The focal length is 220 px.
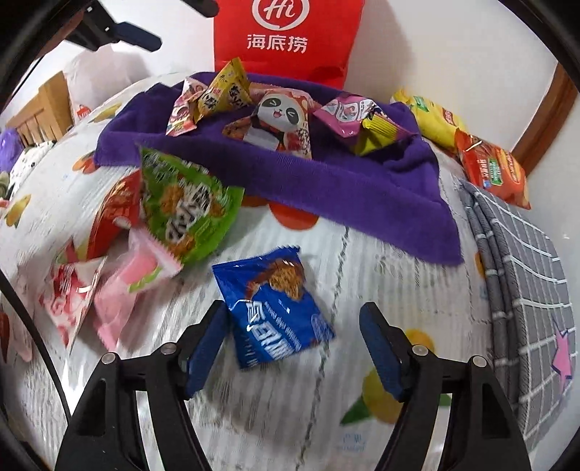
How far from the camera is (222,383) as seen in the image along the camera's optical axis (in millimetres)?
96

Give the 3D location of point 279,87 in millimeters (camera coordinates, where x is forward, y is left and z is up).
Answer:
(173, 14, 151)

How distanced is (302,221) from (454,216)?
0.168 metres

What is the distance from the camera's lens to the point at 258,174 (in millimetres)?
151

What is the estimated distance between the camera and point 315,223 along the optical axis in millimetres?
158

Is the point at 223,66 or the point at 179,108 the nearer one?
the point at 179,108

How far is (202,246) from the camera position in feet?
0.423

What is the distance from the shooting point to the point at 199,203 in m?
0.127

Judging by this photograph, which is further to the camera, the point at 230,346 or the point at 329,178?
the point at 329,178

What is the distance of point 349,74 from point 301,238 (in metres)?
0.399

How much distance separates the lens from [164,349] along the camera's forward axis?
0.069 meters

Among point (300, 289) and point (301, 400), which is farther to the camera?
point (300, 289)

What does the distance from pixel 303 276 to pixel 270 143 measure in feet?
0.374

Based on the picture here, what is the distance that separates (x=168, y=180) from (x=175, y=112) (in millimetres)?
151

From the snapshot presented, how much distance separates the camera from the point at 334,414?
0.093m

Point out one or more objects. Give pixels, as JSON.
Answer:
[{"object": "pink star", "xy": [562, 356]}]

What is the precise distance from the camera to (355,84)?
352 mm

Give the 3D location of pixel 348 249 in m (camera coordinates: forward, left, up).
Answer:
(0.150, -0.037, -0.002)
